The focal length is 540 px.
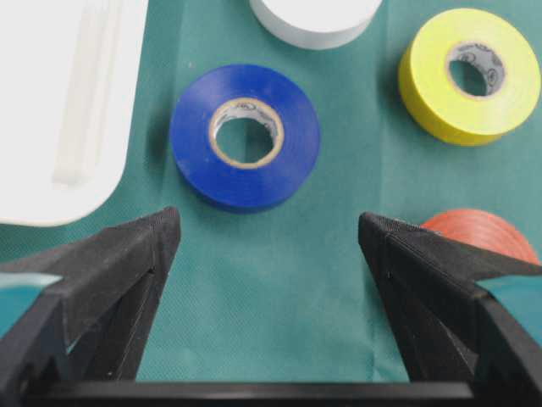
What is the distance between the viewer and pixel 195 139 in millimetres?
262

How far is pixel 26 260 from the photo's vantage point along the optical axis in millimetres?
111

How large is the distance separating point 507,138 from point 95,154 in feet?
0.732

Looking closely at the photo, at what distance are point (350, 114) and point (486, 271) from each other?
0.655 feet

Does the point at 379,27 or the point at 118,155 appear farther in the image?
the point at 379,27

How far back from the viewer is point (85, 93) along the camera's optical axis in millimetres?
277

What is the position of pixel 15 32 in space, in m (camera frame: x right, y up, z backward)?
(-0.129, 0.087, -0.280)

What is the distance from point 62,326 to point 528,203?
0.273 metres

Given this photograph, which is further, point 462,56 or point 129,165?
point 462,56

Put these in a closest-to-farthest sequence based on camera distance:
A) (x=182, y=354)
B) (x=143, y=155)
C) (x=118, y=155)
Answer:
1. (x=118, y=155)
2. (x=182, y=354)
3. (x=143, y=155)

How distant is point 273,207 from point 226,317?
2.33 inches

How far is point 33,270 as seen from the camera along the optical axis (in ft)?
0.343

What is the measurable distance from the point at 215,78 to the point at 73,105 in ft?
0.243

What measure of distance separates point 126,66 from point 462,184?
0.185 meters

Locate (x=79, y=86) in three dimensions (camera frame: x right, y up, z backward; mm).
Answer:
(-94, 59, -278)

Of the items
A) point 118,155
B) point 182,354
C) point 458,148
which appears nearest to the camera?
point 118,155

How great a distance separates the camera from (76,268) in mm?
106

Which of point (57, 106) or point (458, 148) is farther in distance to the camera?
point (458, 148)

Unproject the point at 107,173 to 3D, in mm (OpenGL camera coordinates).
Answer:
(-66, 11, -232)

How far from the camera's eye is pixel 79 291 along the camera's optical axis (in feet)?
0.317

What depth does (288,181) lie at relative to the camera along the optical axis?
26.3 cm

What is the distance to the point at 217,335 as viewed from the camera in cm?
25.9

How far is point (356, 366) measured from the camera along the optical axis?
0.263 m
